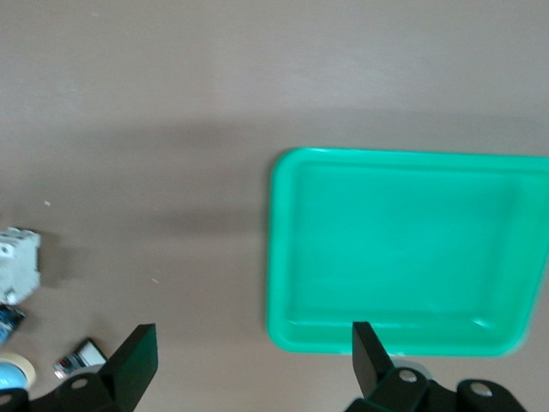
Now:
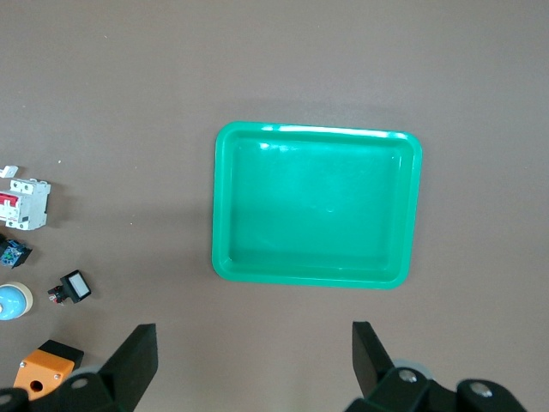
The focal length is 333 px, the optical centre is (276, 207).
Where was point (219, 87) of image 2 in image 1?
[273, 91]
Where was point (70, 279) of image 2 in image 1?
[80, 353]
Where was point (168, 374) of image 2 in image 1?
out of view
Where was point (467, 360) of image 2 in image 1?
out of view
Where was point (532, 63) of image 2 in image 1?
out of view
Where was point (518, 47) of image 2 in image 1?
out of view
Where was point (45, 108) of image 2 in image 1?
[16, 128]
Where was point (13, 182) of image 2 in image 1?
out of view
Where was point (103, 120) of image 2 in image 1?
[104, 144]
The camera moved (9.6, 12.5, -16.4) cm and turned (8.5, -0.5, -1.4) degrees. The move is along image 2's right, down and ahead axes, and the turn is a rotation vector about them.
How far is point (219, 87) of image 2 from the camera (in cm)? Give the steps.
In image 1: (273, 91)
Lens distortion: small
Corrected for the turn = (273, 91) rotated by (-8.5, 0.5, 1.4) degrees = (278, 144)
Disparity in x = 278 - 219 = 59 px
Pixels from centre = 278 - 276 = 2 px
Depth = (focal length · move right - pixels from centre · move ahead) / disparity = (333 · 9.6 - 2 · (-16.4)) / 59 = (3196.8 - (-32.8)) / 59 = 3229.6 / 59 = 54.7 cm
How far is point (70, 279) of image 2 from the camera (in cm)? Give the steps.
In image 1: (80, 353)
Lens distortion: small
Corrected for the turn = (80, 353) rotated by (-8.5, 0.5, 1.4) degrees = (64, 410)
Disparity in y = 410 - 279 = 131 px
Pixels from centre = 410 - 207 = 203 px
Depth = (focal length · move down - pixels from centre · move ahead) / disparity = (333 · 12.5 - 203 · (-16.4)) / 131 = (4162.5 - (-3329.2)) / 131 = 7491.7 / 131 = 57.2 cm
